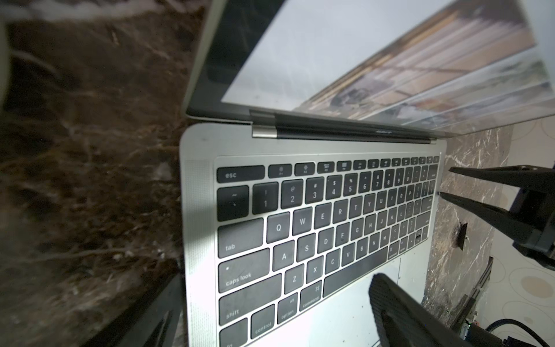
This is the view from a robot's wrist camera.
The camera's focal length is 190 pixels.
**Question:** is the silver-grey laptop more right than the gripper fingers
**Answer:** yes

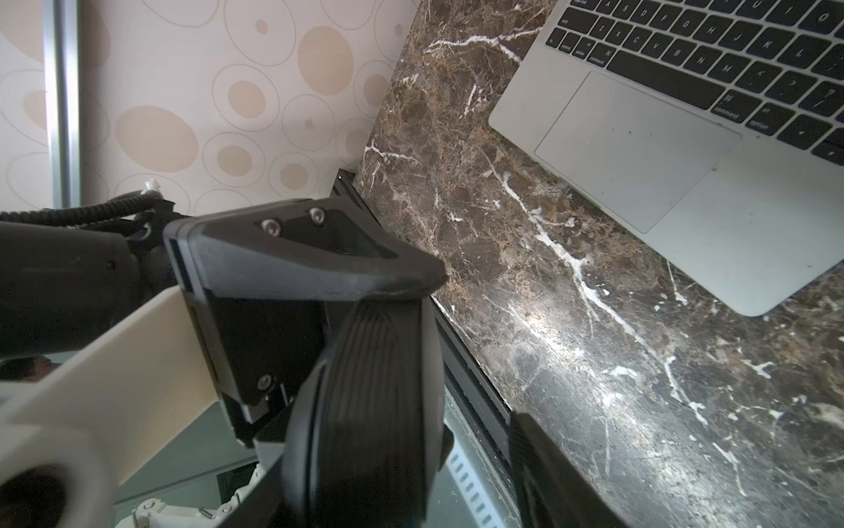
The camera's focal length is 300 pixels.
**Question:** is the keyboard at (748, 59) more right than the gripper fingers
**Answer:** yes

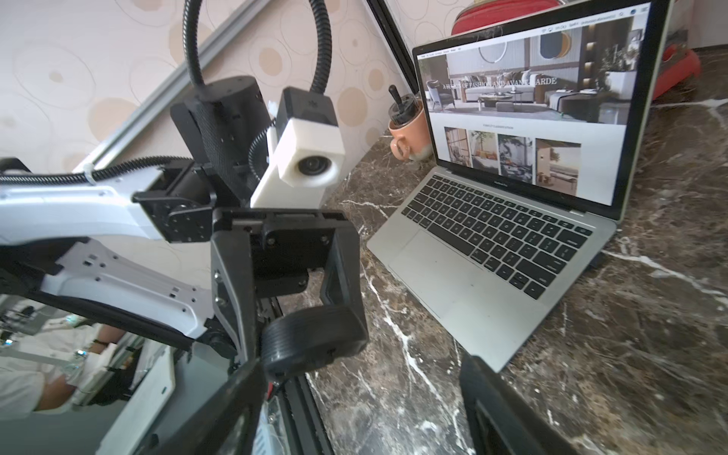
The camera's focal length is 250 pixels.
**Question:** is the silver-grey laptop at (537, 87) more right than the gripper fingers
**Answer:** yes

